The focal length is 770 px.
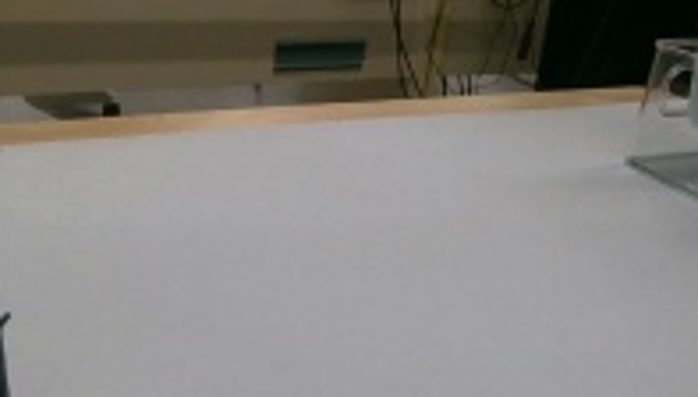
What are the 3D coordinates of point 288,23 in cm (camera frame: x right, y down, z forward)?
(-12.8, -35.4, 161.5)

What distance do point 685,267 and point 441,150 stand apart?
16.2cm

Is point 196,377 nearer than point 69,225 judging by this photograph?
Yes

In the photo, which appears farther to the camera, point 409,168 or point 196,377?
point 409,168

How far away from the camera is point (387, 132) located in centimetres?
49.8

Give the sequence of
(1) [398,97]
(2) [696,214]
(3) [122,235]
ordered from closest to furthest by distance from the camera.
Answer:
(3) [122,235] → (2) [696,214] → (1) [398,97]

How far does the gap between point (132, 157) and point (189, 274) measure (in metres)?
0.130

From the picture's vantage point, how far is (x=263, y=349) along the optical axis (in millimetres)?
266

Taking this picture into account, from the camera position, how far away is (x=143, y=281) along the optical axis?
298 millimetres

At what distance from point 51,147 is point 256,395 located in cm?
23.7

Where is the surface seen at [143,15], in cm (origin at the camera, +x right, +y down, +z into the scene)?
(-39.1, -34.1, 146.7)

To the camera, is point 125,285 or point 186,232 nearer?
point 125,285

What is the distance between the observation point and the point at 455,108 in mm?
639

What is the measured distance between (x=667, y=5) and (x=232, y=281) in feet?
4.350

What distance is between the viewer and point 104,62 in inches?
57.83

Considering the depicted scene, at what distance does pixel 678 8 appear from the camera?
55.96 inches

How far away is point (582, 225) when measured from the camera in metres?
0.400

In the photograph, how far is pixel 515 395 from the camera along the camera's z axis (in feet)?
0.850

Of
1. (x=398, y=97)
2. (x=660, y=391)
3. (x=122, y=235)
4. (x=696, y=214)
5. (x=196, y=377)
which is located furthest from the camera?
(x=398, y=97)

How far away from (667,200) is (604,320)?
0.530 ft

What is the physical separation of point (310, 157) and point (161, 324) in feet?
0.621

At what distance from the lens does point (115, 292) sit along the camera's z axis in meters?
0.288

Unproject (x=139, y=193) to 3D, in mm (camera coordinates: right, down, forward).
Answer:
(-104, -2, 375)
